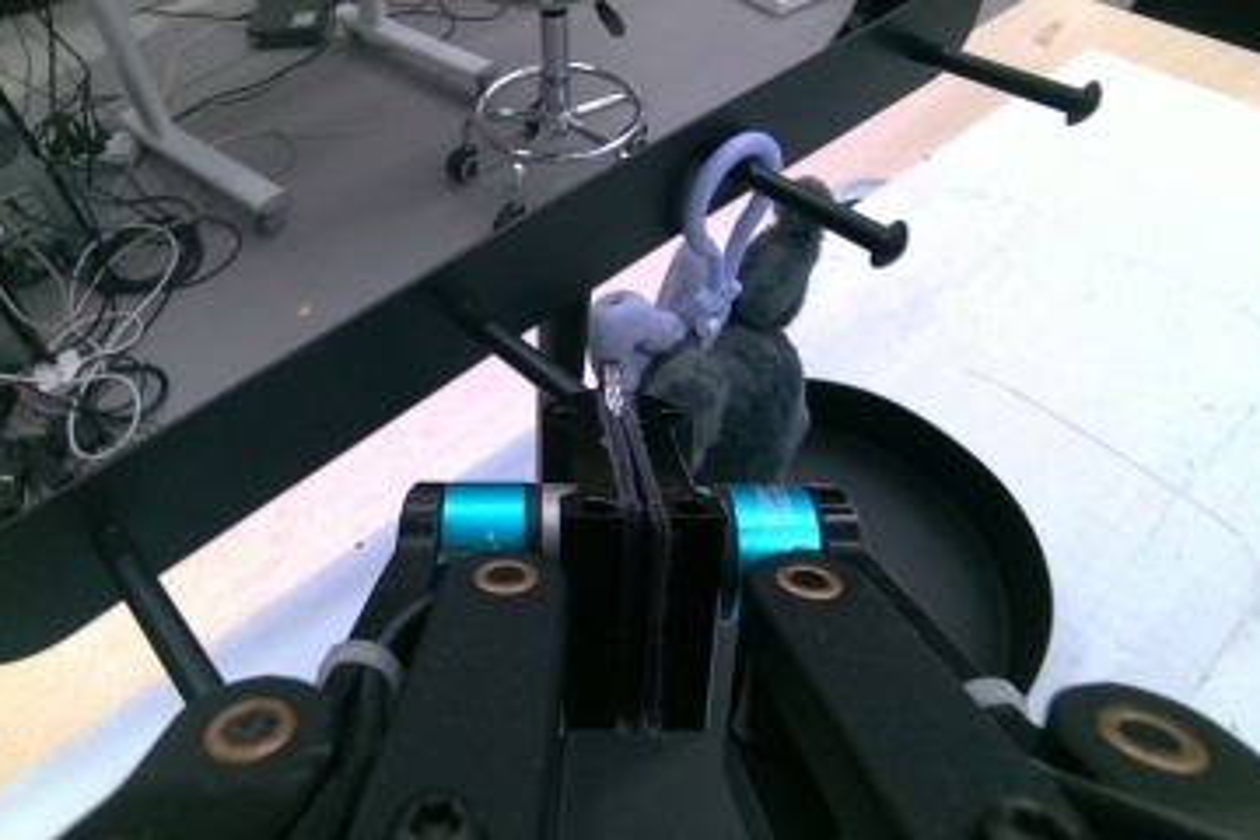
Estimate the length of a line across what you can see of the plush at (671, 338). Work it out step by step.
Physical span ≈ 5.2 cm
Endpoints: (589, 332), (791, 348)
Span in the image = √((791 - 589)² + (348 - 332)²) = 203 px
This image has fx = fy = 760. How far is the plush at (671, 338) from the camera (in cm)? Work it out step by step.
Distance from the camera = focal length × physical span / span in the image = 760 × 5.2 / 203 = 19.5 cm
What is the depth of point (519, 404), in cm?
37.3
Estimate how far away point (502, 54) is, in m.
1.835
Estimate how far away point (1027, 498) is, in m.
0.315
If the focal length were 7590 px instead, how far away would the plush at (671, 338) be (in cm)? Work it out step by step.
Distance from the camera = focal length × physical span / span in the image = 7590 × 5.2 / 203 = 194.4 cm
